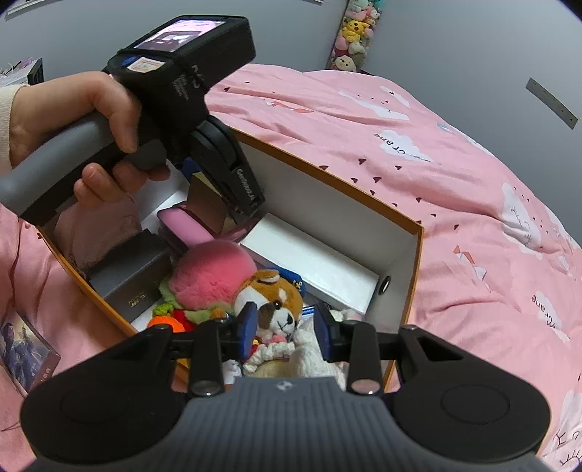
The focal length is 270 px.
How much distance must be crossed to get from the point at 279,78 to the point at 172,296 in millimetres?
671

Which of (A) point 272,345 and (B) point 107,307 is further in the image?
(A) point 272,345

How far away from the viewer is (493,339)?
0.23 meters

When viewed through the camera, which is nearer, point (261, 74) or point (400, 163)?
point (400, 163)

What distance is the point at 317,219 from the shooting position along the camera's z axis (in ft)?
1.00

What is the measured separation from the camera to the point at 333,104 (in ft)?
2.00

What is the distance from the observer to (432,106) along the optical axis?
1552mm

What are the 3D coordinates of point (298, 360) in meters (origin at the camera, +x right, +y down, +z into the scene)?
(0.008, 0.083, 0.183)

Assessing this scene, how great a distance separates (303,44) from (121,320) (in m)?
2.06

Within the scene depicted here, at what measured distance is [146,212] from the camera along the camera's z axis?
0.31 meters

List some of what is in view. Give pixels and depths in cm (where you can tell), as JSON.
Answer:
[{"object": "printed card box", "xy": [26, 348]}, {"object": "pink pouch", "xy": [98, 232], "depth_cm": 19.3}, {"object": "plush dog", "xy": [276, 301], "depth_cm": 23.0}, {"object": "pink plush ball", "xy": [211, 272], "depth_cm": 23.0}, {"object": "pink bedspread", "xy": [454, 189], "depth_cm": 46.0}, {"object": "long white box", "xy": [309, 261], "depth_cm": 30.0}]

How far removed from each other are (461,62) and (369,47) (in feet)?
2.35

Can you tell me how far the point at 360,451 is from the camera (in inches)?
1.40

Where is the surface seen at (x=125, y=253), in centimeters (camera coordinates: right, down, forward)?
(-13.9, 0.8, 20.5)

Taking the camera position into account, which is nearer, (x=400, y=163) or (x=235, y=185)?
(x=235, y=185)

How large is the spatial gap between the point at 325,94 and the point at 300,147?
36.6 cm

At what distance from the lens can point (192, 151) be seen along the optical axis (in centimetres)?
16.8

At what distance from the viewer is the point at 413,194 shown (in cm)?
45.0
